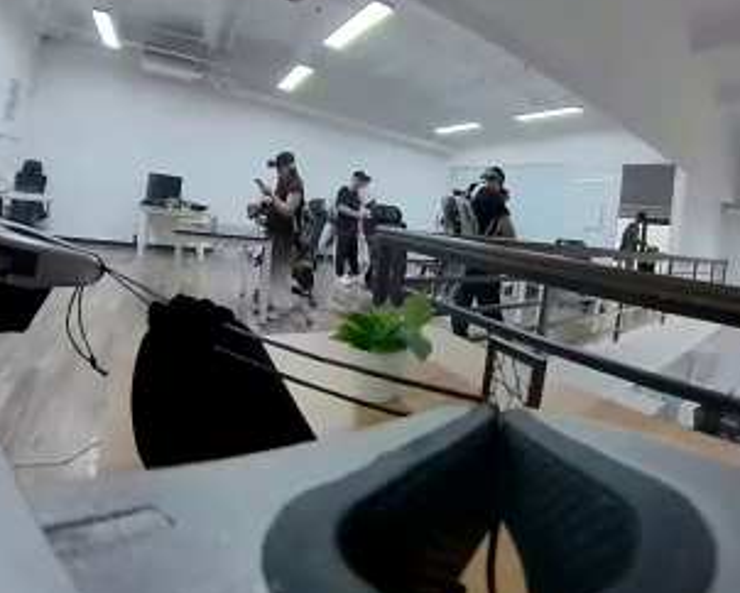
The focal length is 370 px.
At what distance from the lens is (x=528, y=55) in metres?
1.811

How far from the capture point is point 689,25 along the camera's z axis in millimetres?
2194

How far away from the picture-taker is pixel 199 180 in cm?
554.4

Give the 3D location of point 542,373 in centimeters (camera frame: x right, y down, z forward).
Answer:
(22.7, 11.3, 46.9)

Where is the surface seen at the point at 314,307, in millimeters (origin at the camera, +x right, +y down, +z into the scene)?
(-571, 117, 4008)

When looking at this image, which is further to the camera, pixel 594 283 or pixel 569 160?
pixel 569 160

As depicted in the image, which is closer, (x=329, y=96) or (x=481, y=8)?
(x=481, y=8)

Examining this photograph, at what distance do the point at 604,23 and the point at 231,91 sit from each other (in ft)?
17.550

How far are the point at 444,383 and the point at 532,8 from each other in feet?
7.042

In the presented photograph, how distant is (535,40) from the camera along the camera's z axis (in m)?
1.676

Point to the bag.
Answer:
[214, 381]

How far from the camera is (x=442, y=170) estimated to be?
17.859 ft

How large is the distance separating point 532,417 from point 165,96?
664.1cm

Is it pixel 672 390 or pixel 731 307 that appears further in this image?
pixel 672 390

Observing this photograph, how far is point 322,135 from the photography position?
5768 mm

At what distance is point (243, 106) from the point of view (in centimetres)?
546.2

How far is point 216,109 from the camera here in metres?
5.381

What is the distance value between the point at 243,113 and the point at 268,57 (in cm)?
94.5
